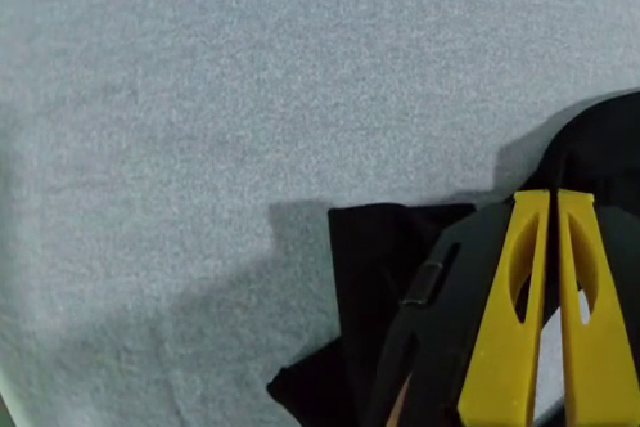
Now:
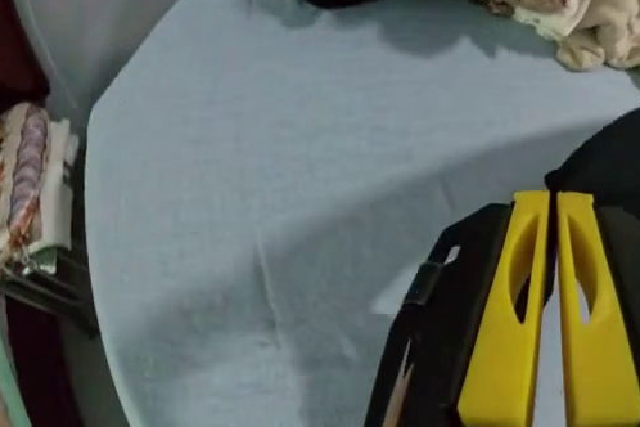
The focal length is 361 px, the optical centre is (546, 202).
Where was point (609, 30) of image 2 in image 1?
out of view
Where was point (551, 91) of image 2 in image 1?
out of view
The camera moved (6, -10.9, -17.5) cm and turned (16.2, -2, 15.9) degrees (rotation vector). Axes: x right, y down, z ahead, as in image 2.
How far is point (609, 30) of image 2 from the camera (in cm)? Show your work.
Same point in image 1: out of view, so can't triangulate
Estimated depth: about 61.5 cm
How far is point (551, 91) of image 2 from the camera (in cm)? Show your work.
Same point in image 1: out of view, so can't triangulate
Estimated depth: about 63.4 cm
